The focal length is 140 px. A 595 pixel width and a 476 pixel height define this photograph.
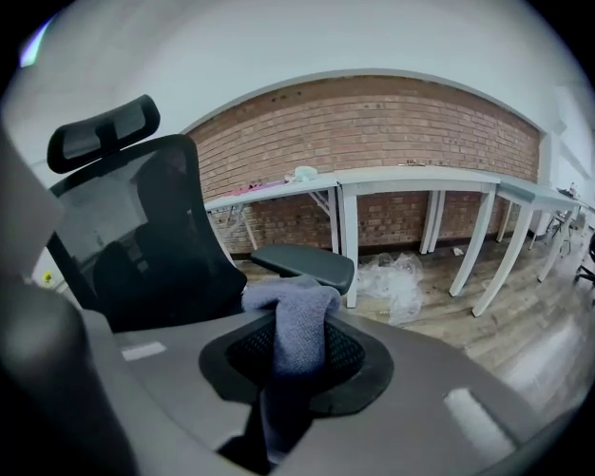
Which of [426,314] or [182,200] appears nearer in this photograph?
[182,200]

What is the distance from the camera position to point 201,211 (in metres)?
0.361

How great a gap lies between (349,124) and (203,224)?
106.2 centimetres

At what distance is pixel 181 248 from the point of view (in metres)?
0.319

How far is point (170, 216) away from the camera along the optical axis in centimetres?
30.5

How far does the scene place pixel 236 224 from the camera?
1051mm

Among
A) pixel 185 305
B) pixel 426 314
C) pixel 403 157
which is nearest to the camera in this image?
pixel 185 305

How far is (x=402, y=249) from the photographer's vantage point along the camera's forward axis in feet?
3.742

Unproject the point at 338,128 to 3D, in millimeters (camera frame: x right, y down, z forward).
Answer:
(283, -758, 834)

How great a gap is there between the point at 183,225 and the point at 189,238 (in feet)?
0.129

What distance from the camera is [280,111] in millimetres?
842

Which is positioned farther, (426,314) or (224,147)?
(224,147)

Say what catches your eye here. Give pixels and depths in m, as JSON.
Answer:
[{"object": "blue-grey cloth", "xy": [296, 323], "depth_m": 0.075}, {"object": "brick wall", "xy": [374, 131], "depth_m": 0.790}]

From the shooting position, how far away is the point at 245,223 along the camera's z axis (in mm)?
1188

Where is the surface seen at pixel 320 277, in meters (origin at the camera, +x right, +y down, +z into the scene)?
(0.035, 0.061, 0.212)

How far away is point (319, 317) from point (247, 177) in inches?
49.62

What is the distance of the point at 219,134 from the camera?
0.983m

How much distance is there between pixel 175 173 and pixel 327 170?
930 millimetres
